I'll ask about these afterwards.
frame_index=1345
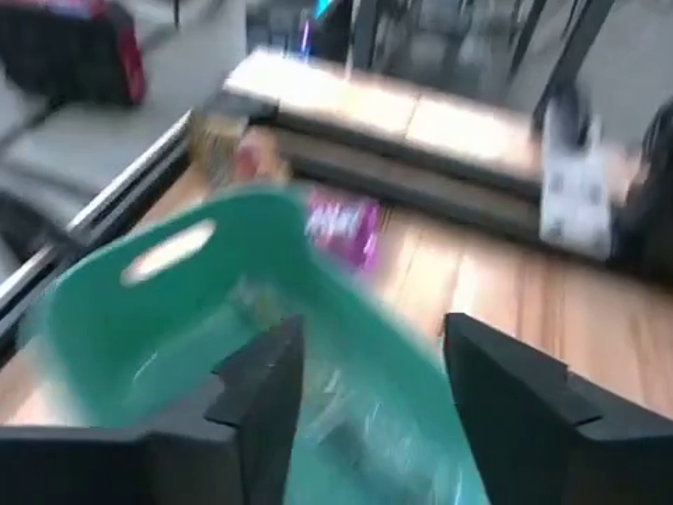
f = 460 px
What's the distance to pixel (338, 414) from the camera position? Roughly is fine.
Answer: 24 cm or so.
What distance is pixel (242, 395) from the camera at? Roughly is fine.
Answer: Approximately 7 cm.
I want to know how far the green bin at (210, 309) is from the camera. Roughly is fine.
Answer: The camera is 28 cm from the green bin at (210, 309).
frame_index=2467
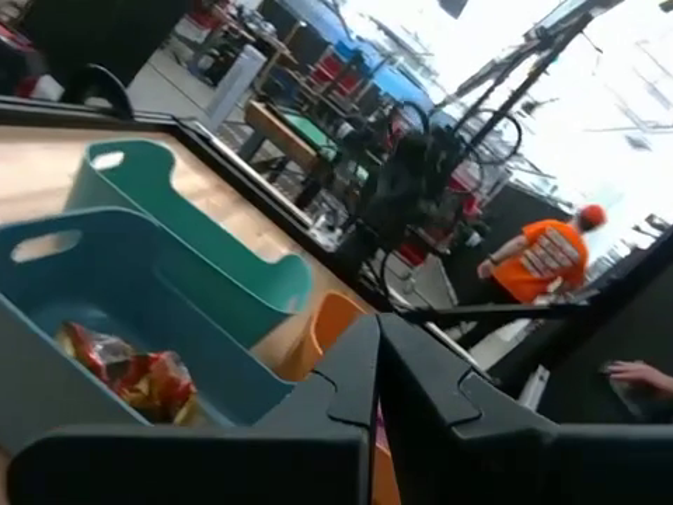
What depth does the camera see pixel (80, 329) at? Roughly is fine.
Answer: Its depth is about 26 cm.
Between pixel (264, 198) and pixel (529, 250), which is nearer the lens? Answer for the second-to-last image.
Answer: Pixel (264, 198), by the look of it.
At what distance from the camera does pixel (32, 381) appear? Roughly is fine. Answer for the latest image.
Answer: About 19 cm from the camera.
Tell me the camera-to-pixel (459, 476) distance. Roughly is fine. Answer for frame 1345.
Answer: Close to 23 cm.
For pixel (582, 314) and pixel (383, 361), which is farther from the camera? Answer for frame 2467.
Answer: I'd go with pixel (582, 314).
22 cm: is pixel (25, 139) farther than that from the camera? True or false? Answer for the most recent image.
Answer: True
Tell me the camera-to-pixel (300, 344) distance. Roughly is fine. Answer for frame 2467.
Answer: It's roughly 37 cm from the lens.
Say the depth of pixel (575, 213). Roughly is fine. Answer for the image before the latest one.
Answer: Somewhere near 35 cm.
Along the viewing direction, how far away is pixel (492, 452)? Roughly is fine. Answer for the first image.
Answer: Pixel (492, 452) sits about 8 cm away.
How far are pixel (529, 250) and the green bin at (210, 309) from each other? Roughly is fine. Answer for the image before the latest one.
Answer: About 24 cm, straight-line.
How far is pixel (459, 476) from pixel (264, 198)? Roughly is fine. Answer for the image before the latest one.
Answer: roughly 18 cm
